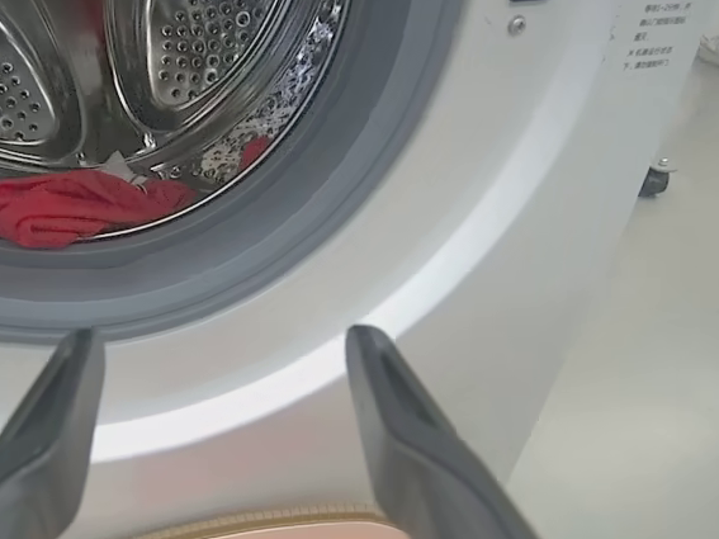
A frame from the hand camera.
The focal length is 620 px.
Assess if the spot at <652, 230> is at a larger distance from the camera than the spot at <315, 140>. Yes
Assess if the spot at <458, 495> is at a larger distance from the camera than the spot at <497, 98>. No
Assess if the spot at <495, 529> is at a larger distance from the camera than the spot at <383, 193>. No
